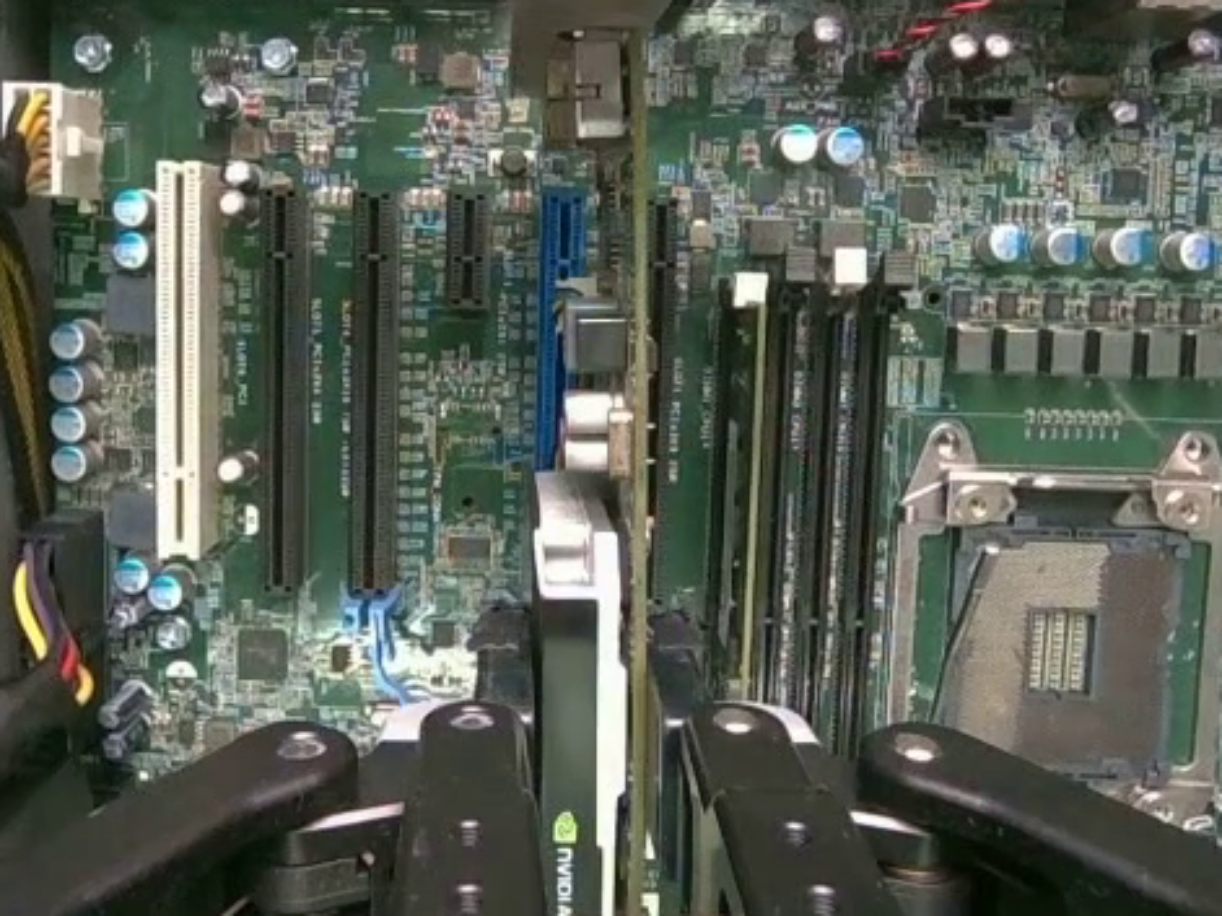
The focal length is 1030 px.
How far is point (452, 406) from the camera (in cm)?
23.1
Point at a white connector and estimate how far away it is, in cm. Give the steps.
Pixel: (66, 169)
Endpoints: (51, 84), (51, 198)
Size in pixels = 198 - 84 = 114 px
Actual size: about 2.3 cm
Distance = focal length * actual size / size in pixels = 1030 * 2.3 / 114 = 20.8 cm
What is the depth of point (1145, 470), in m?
0.230
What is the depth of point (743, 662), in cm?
22.7
